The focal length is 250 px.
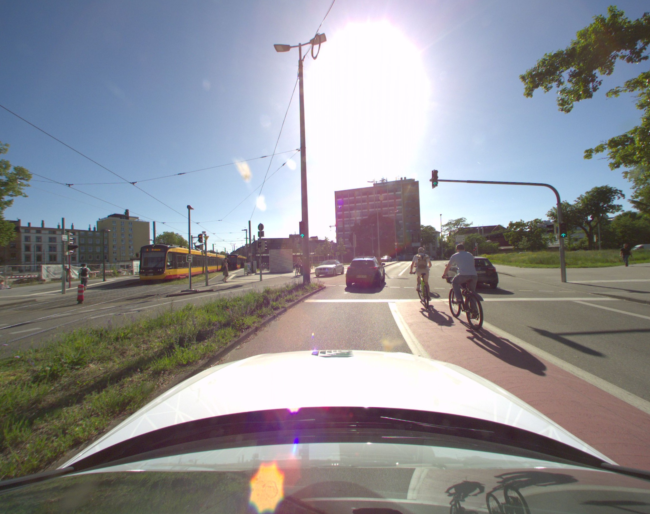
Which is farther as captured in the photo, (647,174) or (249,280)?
(249,280)

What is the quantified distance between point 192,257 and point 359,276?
29.2ft

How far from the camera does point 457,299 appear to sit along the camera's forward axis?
224 inches

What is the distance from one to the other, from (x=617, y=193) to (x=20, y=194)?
9044 centimetres

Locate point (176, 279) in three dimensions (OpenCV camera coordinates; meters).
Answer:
(-13.96, 2.09, 23.46)

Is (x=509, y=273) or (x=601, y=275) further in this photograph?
(x=509, y=273)

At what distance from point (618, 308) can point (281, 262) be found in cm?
2688

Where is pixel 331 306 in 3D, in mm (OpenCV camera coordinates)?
(191, 1545, 7854)

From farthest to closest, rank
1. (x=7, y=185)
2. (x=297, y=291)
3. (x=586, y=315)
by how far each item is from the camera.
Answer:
(x=7, y=185) > (x=297, y=291) > (x=586, y=315)

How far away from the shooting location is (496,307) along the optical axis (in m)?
7.33

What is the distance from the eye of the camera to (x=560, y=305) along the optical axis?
7465mm

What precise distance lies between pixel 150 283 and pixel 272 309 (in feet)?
67.0

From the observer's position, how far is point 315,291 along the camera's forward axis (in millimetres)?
10919

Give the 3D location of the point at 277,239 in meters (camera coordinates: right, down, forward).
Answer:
(-13.11, -4.80, 67.29)

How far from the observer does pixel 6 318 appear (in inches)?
329

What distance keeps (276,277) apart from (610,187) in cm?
5126

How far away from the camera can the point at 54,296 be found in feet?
46.1

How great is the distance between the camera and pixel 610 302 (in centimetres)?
767

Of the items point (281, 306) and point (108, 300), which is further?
point (108, 300)

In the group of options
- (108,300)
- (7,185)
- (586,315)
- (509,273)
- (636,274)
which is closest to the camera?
(586,315)

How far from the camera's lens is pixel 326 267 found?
838 inches

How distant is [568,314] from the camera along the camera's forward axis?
6176mm

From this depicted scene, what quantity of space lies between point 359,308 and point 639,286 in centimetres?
1252
